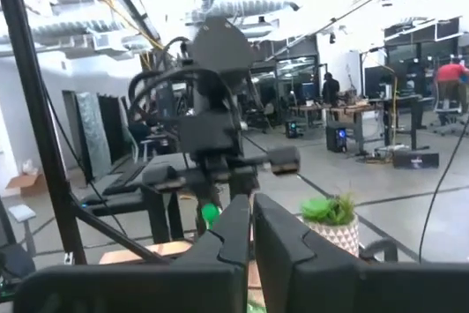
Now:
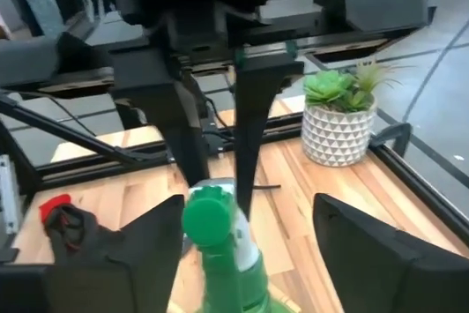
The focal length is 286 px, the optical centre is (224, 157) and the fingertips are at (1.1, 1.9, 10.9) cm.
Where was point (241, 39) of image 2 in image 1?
[233, 166]
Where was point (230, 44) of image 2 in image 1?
[229, 167]
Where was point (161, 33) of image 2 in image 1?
[203, 164]
